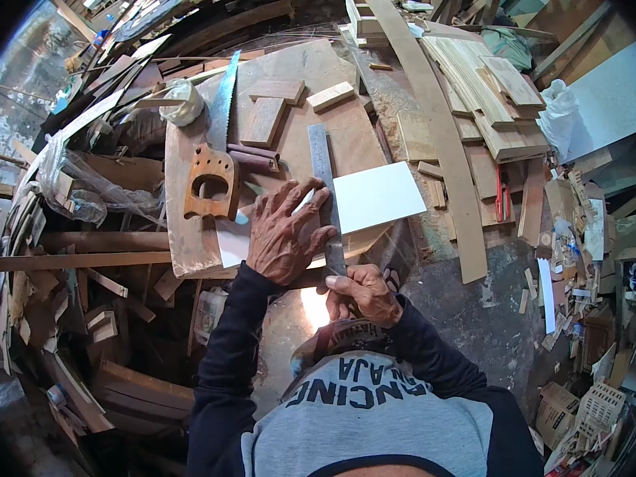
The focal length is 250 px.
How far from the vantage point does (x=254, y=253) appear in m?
0.300

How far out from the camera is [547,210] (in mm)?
397

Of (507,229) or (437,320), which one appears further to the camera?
(437,320)

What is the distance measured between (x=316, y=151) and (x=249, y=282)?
0.216 metres

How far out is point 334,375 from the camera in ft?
0.981

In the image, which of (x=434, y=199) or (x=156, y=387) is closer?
(x=434, y=199)

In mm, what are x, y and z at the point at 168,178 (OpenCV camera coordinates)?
(-292, -119, 403)

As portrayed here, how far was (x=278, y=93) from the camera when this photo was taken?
0.375m

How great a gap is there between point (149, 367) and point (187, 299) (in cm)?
61.4

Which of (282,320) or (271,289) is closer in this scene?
(271,289)

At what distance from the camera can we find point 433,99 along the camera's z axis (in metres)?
0.371

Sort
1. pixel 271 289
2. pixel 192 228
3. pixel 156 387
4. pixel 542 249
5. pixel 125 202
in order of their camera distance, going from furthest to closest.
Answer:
pixel 542 249
pixel 156 387
pixel 125 202
pixel 192 228
pixel 271 289

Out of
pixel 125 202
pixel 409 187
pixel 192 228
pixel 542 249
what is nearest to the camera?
pixel 409 187

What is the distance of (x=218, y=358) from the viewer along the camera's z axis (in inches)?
11.39

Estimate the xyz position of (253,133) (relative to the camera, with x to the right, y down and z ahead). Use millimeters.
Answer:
(-108, -176, 370)

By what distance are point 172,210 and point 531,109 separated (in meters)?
0.748

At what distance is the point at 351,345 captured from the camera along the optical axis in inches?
16.73

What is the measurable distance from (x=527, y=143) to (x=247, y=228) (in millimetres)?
539

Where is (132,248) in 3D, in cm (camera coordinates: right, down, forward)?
(-82.0, 3.5, 85.0)

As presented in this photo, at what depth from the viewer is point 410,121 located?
425 mm

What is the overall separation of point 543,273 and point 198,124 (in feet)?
6.133

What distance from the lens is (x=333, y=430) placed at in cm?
17.9

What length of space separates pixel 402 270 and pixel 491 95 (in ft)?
3.457
